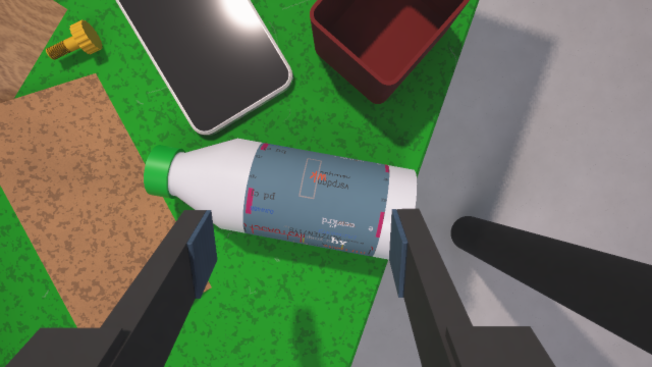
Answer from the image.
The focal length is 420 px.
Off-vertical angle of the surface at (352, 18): 90 degrees
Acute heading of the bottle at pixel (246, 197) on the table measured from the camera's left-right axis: 10 degrees
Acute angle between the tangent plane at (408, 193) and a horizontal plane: 29 degrees
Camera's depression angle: 89 degrees
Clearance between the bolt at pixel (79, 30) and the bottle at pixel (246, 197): 0.079 m
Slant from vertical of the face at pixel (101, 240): 64 degrees
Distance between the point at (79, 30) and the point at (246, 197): 0.152 m
